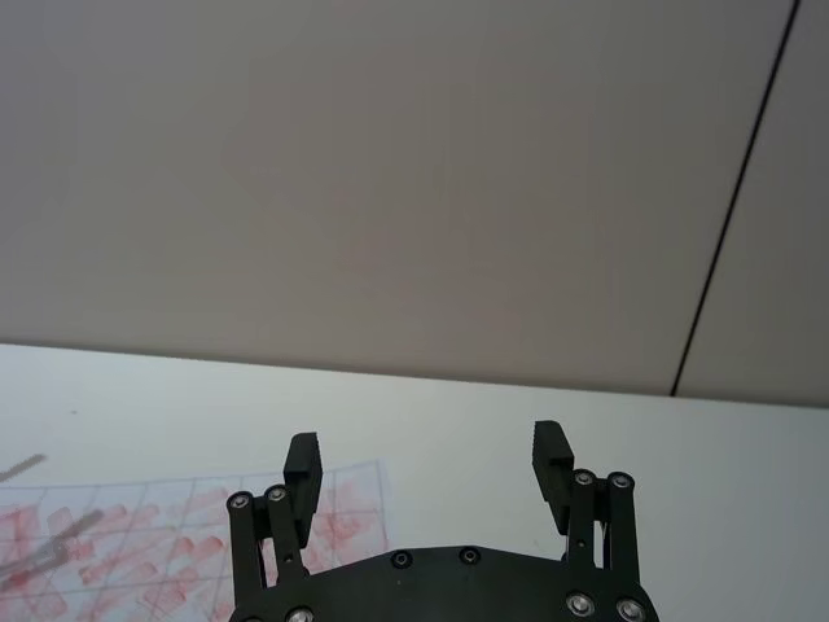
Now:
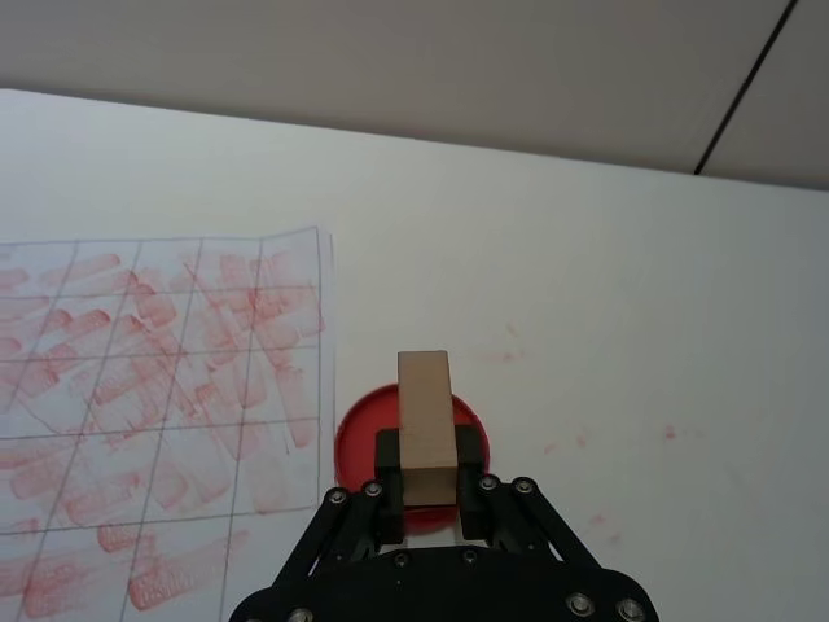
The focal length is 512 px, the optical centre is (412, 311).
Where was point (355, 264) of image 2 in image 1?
[409, 490]
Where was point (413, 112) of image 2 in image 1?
[443, 360]
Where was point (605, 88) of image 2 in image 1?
[587, 339]
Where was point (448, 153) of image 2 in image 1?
[473, 390]
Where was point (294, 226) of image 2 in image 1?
[359, 459]
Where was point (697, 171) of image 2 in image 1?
[673, 393]
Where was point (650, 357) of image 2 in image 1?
[657, 559]
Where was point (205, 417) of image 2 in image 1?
out of view
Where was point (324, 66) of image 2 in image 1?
[376, 332]
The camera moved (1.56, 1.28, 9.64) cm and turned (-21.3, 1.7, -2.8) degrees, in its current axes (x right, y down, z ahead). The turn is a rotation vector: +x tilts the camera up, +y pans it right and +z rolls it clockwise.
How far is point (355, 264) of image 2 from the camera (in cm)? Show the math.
Same point in image 1: (409, 490)
Lens distortion: small
Without the rotation = (409, 490) rotated by (21.3, -1.7, 2.8) degrees = (390, 292)
Shift in x = 390 - 355 = 35 px
Pixels from centre = 390 - 412 = -22 px
Depth = (focal length · move right - pixels from centre · move ahead) / shift = (512 · 1.56 - (-22) · 9.64) / 35 = (798.72 - (-212.08)) / 35 = 1010.8 / 35 = 28.9 cm
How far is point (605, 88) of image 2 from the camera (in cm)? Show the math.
Same point in image 1: (587, 339)
Lens distortion: small
Without the rotation = (587, 339) rotated by (21.3, -1.7, 2.8) degrees = (581, 153)
Shift in y = 153 - 88 = 65 px
Pixels from centre = 153 - 311 = -158 px
Depth = (focal length · move down - pixels from centre · move ahead) / shift = (512 · 1.28 - (-158) · 9.64) / 65 = (655.36 - (-1523.12)) / 65 = 2178.48 / 65 = 33.5 cm
